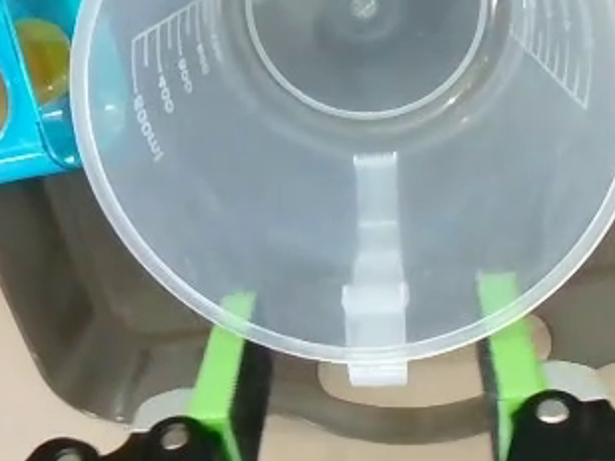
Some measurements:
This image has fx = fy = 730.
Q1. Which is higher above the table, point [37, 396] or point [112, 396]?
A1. point [112, 396]

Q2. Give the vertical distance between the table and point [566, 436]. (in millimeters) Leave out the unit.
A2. 152

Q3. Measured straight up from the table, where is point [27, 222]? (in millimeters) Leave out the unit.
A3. 17

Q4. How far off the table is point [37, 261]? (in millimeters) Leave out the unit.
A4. 18

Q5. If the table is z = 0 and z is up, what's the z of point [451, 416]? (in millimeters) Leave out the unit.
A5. 36

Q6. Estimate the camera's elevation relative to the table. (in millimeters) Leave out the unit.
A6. 227

